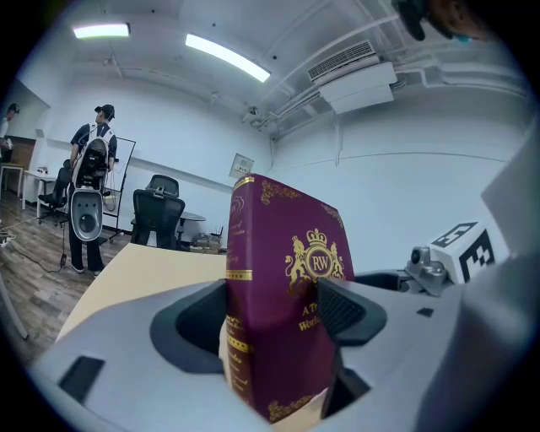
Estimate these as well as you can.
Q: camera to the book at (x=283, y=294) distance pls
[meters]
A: Roughly 0.076 m from the viewpoint.
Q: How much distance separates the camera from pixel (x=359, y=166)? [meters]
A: It's 1.350 m away.
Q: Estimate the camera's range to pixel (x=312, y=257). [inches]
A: I'd estimate 4.0 in.
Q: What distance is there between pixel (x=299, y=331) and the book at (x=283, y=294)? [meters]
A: About 0.033 m.
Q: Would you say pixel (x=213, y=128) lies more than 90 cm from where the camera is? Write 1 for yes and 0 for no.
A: 1
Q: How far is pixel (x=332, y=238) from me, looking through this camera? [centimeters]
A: It's roughly 12.3 cm from the lens.
